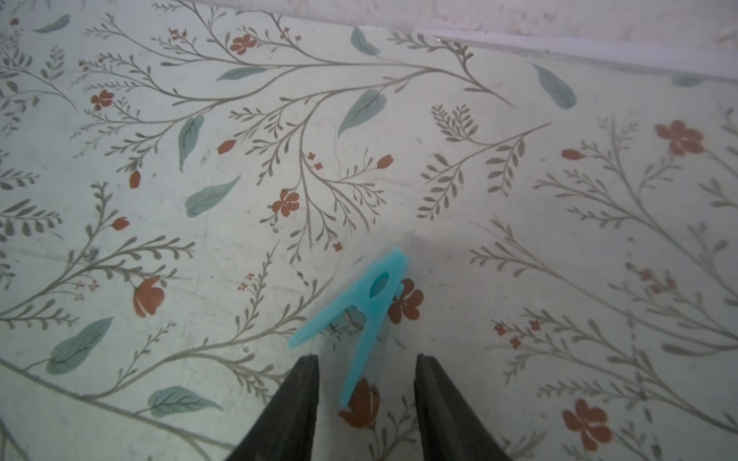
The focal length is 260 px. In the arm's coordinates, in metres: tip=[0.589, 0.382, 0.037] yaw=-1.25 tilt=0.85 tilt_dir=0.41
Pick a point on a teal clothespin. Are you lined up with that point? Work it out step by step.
Teal clothespin: pixel (368, 304)
Where the gripper would land if lowered straight down: (369, 371)
Gap right in the picture ~ 0.001 m
Gap up in the picture ~ 0.023 m
Picture right, in the arm's axes = (cos(yaw), sin(yaw)) = (cos(-1.25), sin(-1.25)) = (0.315, -0.949)
Picture up, in the arm's axes = (-sin(yaw), cos(yaw)) = (0.949, 0.315)
Move = gap right * picture right + gap up * picture up = 0.001 * (0.315, -0.949) + 0.023 * (0.949, 0.315) = (0.022, 0.006) m
Target = tip + move = (0.589, 0.382) + (0.022, 0.006) = (0.611, 0.388) m
Length of the move = sqrt(0.022**2 + 0.006**2) = 0.023 m
Lined up (within 0.02 m)? 0.023 >= 0.02, so no
